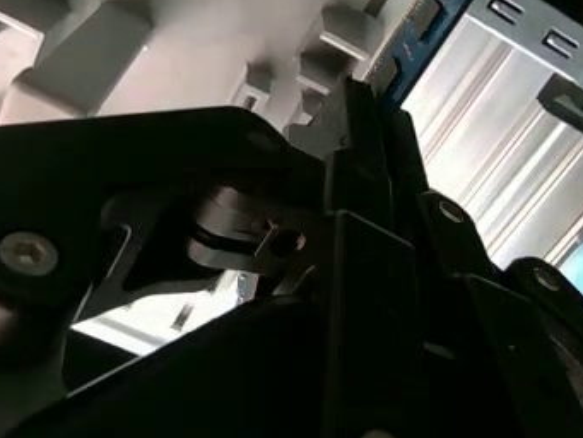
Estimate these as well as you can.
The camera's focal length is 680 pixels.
Is the distance from the camera to the spot at column 248, row 91 greater than the distance to the spot at column 94, row 130?
[A] Yes [B] No
[A]

Depth reading at the spot at column 231, row 413?
[A] 73 millimeters [B] 207 millimeters [C] 123 millimeters
[A]

Determine whether the spot at column 532, row 346 is located at a distance greater than 42 millimeters from the camera.
[A] No [B] Yes
[B]

Depth to the spot at column 447, row 358, please.
[A] 48 millimeters [B] 192 millimeters [C] 96 millimeters [D] 382 millimeters
[C]

What's the camera's distance to the spot at column 325, row 278?
[A] 264 millimeters [B] 93 millimeters [C] 132 millimeters [D] 187 millimeters
[B]

Not the pixel distance, the real one: how far is the spot at column 532, row 346 from the spot at column 447, row 358? [millimeters]
12 millimeters

Find the distance between the spot at column 130, row 159 and the camera.
[A] 69 millimeters [B] 49 millimeters [C] 98 millimeters [D] 140 millimeters
[C]

Can you measure the spot at column 130, row 159 to the spot at column 231, row 413?
[A] 42 millimeters [B] 19 millimeters [C] 90 millimeters
[A]

